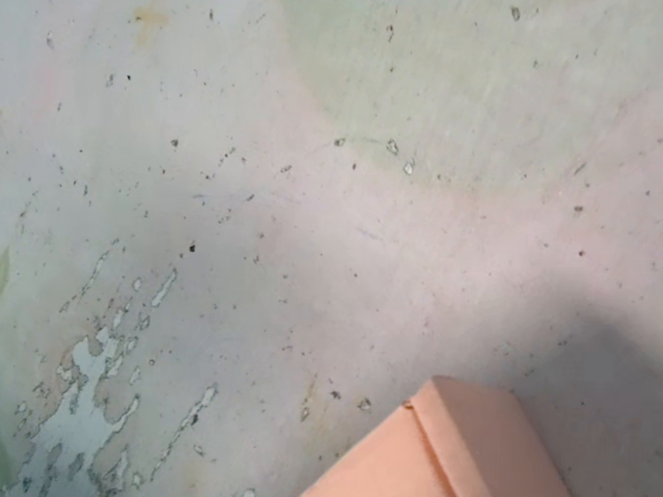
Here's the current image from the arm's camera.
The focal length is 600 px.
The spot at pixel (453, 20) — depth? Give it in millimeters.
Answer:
179mm
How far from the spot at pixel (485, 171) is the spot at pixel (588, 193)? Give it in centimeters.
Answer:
3.1cm
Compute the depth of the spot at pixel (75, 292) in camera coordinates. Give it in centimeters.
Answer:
28.6cm
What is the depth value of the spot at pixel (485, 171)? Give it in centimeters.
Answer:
16.1cm
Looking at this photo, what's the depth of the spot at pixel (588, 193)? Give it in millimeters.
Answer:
139mm
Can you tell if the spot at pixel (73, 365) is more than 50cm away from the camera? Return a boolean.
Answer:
false
